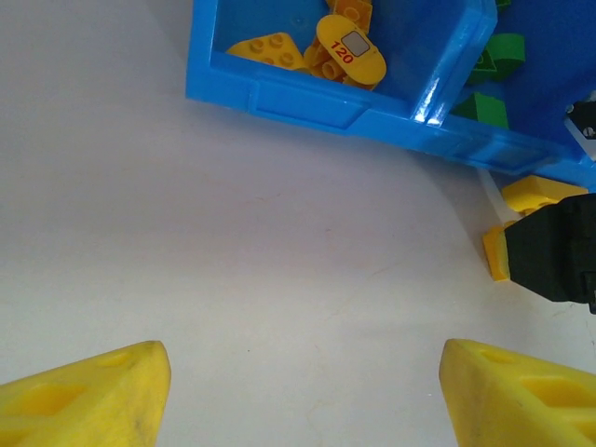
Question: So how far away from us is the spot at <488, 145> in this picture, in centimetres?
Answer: 25.8 cm

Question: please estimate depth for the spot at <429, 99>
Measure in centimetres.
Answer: 22.7 cm

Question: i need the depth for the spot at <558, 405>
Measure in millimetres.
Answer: 71 mm

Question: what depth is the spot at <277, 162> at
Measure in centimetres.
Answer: 26.5 cm

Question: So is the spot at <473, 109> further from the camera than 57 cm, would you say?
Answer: no

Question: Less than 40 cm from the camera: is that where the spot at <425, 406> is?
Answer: yes

